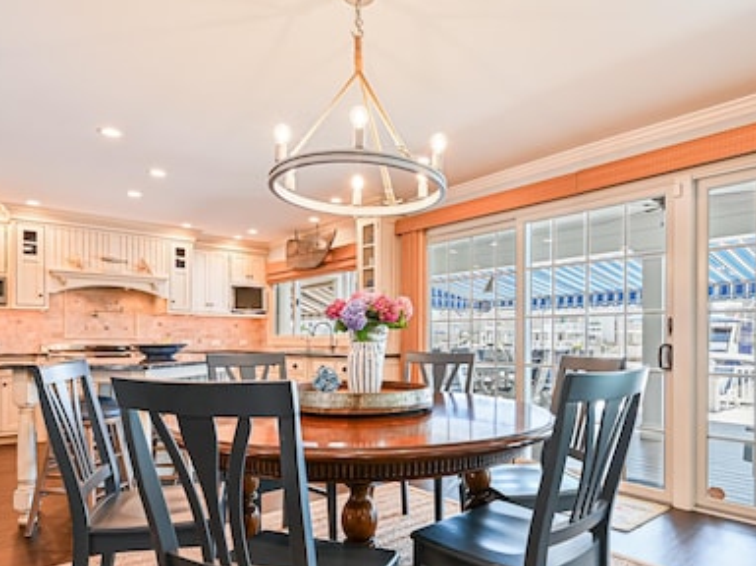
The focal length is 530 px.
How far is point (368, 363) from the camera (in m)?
2.059
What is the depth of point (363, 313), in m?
1.980
